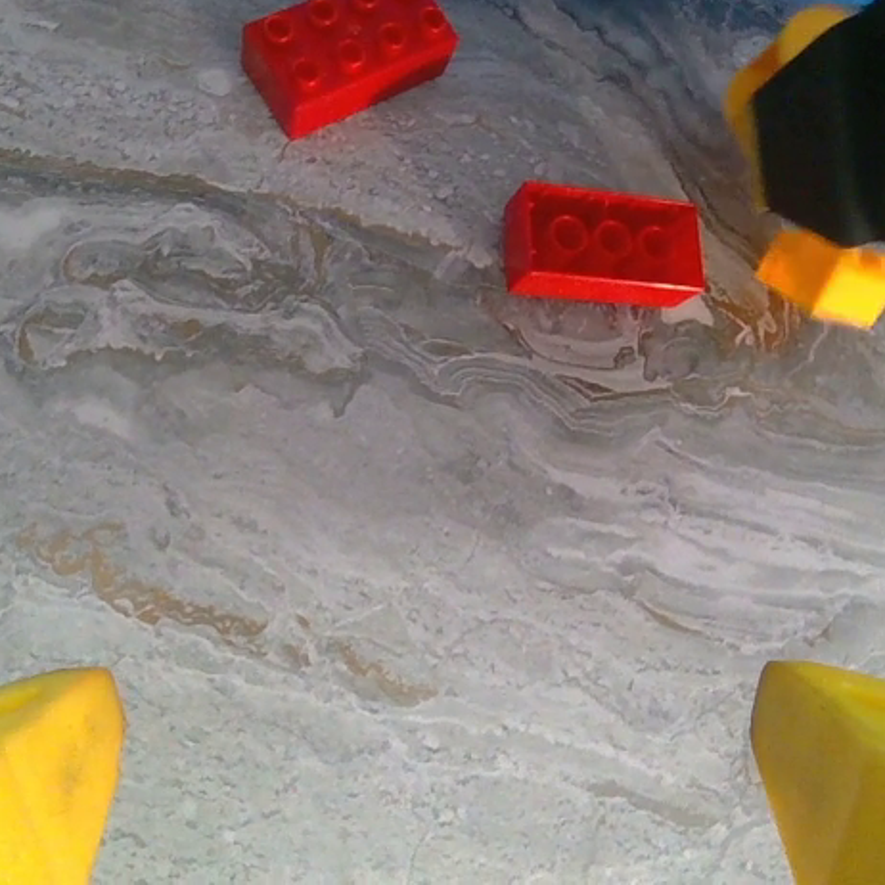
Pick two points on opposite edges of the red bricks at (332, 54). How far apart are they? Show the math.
True size ≈ 6.4 cm
Edge pixels: (258, 89), (437, 6)
Apparent size = √((437 − 258)² + (89 − 6)²) = 197 px
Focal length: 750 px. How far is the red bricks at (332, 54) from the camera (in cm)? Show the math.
Distance from the camera = focal length × true size ÷ apparent size = 750 × 6.4 ÷ 197 = 24.4 cm
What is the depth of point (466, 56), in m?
0.27
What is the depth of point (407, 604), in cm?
22.8
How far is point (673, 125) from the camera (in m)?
0.29
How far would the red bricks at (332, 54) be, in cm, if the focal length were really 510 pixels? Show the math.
Distance from the camera = focal length × true size ÷ apparent size = 510 × 6.4 ÷ 197 = 16.6 cm
